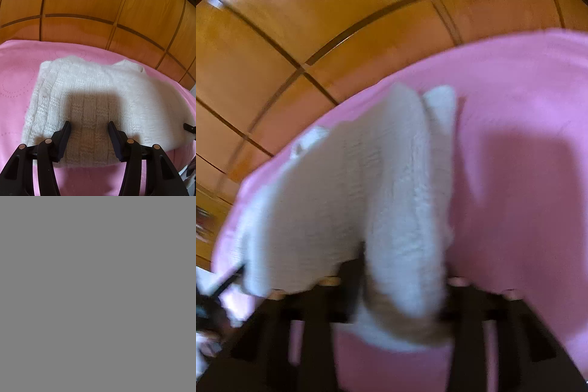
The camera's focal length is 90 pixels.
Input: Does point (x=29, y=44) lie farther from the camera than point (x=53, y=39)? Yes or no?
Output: No.
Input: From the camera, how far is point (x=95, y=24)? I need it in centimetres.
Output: 34.6 centimeters.
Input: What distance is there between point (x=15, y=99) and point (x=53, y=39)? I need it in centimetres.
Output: 41.3 centimeters.
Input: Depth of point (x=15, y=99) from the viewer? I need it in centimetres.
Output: 13.2 centimeters.
